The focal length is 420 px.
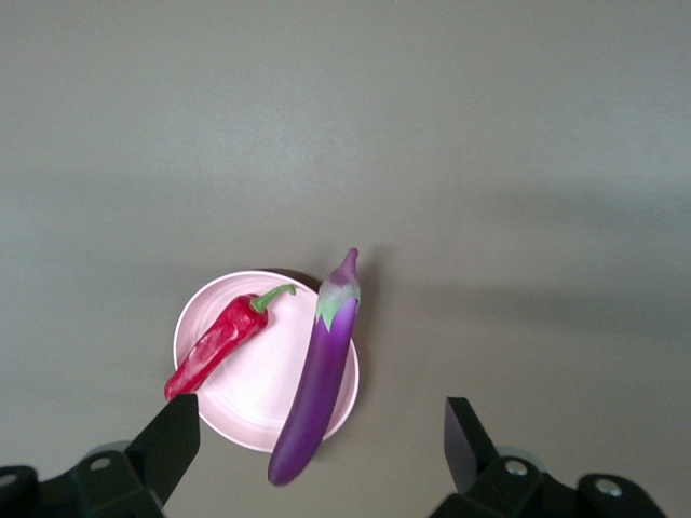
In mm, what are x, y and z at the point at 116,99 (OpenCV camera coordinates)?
(-235, -166, 419)

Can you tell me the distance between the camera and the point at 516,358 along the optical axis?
0.40m

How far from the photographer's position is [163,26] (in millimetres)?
395

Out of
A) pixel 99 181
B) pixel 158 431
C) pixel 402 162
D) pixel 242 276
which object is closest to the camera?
pixel 158 431

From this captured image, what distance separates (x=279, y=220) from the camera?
41.4 cm

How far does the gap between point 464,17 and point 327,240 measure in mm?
226

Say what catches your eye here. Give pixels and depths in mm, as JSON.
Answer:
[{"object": "purple eggplant", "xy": [320, 372], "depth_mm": 363}, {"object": "red chili", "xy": [216, 343], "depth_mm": 413}, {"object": "pale pink plate", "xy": [254, 393], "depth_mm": 453}]

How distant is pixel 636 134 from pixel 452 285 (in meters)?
0.20

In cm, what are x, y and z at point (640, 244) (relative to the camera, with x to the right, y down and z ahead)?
(25.1, -1.7, 35.7)

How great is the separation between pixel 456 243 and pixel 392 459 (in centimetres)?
24.0

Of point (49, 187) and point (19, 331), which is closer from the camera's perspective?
point (49, 187)

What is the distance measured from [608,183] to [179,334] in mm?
427

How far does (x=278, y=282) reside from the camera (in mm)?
414

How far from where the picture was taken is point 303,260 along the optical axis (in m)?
0.42

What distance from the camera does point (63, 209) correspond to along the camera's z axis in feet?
1.50

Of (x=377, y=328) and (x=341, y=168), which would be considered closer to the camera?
(x=341, y=168)

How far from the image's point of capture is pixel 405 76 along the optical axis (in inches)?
14.33

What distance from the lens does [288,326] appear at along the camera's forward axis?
42.9cm
